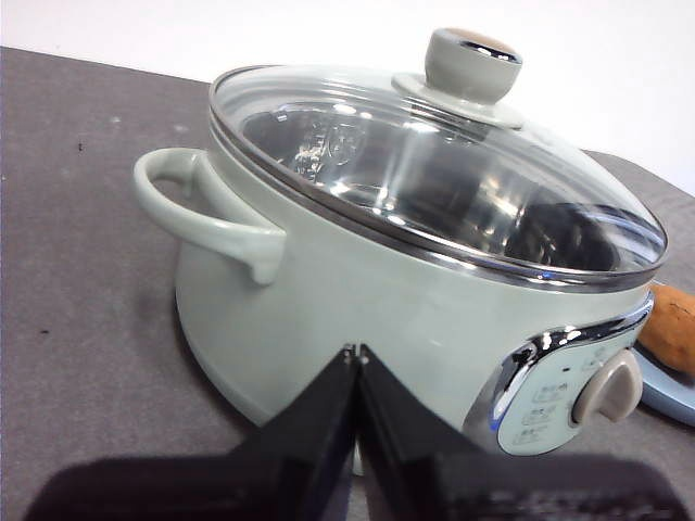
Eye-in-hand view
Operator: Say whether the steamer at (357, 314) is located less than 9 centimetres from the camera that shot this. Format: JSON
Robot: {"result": false}
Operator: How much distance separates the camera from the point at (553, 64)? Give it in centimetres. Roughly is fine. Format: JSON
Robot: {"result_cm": 90}
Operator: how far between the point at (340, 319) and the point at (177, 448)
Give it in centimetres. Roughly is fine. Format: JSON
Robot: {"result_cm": 11}
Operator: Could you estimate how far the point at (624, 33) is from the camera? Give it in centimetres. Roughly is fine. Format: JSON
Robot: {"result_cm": 90}
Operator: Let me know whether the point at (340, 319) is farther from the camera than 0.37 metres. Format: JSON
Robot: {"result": false}
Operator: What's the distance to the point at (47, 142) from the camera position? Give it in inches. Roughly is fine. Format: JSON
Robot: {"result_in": 17}
